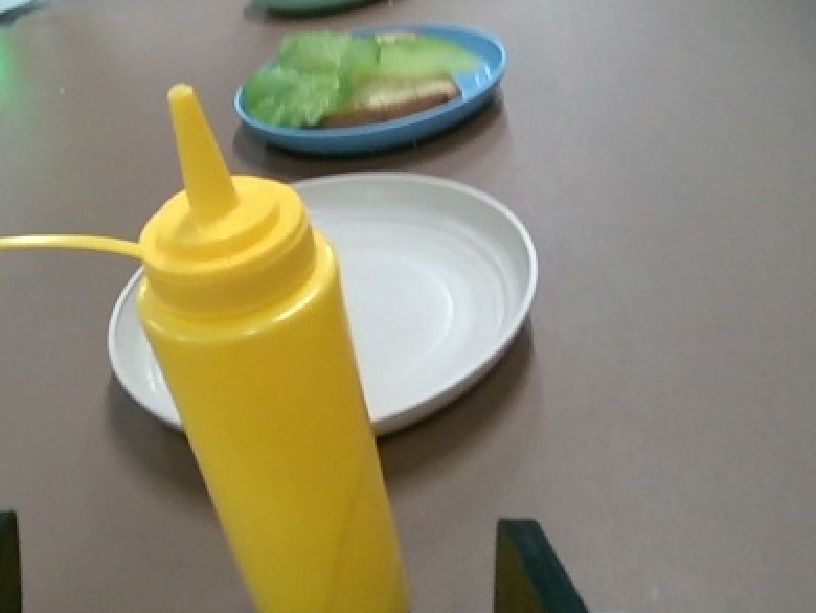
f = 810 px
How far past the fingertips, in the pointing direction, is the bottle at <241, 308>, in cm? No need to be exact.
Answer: 1 cm.
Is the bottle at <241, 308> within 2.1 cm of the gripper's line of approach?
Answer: No.
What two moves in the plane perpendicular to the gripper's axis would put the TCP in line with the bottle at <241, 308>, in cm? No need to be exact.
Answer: 1 cm left; 4 cm up.
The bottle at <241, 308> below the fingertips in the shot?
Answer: No.
